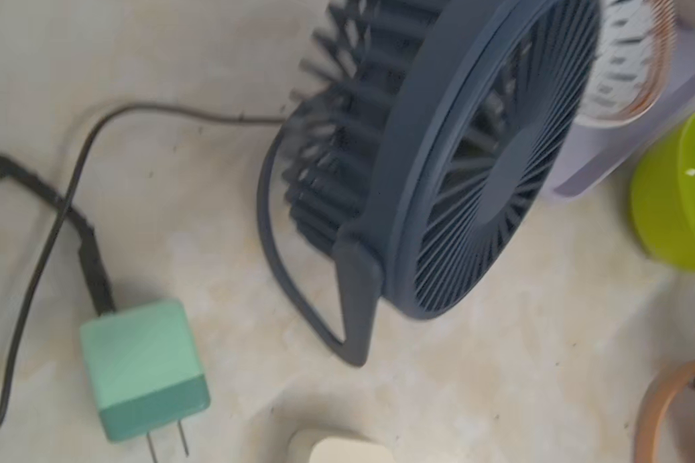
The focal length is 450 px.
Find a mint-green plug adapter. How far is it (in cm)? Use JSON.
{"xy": [139, 343], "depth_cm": 17.9}
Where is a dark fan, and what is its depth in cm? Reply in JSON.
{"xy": [429, 133], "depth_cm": 12.3}
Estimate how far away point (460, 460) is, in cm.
25.3
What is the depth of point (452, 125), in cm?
12.2
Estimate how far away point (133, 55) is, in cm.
21.2
